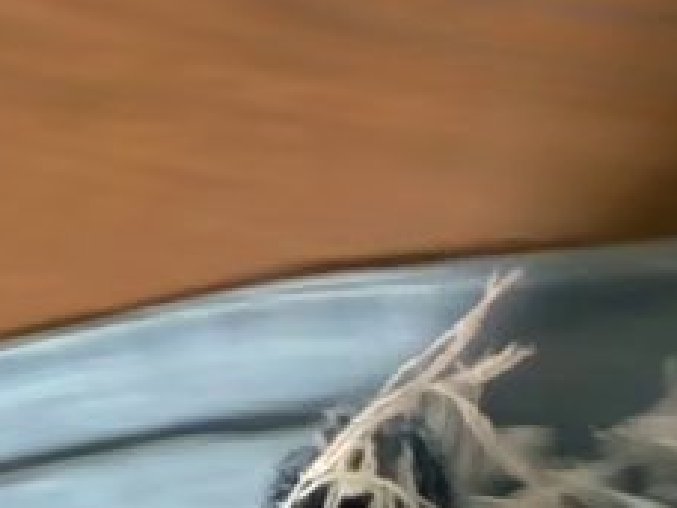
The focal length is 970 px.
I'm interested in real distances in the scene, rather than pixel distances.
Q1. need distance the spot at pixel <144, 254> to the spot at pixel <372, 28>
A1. Around 81 mm, point to point.

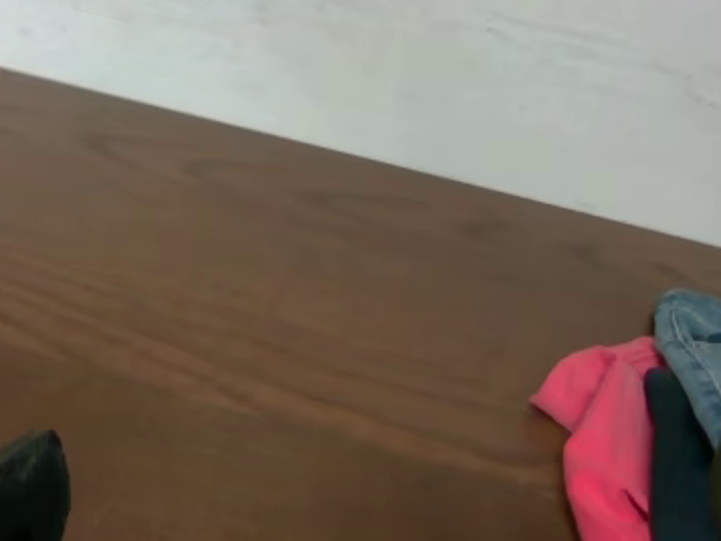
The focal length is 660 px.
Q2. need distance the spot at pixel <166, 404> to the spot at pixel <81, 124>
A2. Around 357 mm, point to point.

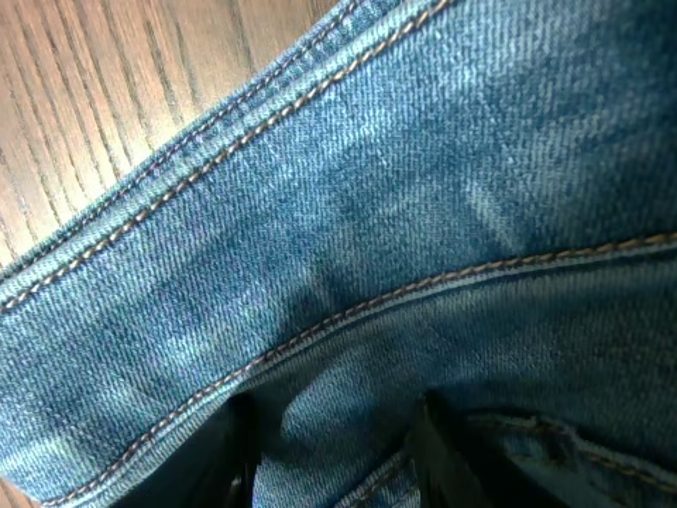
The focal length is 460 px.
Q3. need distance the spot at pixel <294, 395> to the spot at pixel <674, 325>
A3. Around 74 mm, point to point.

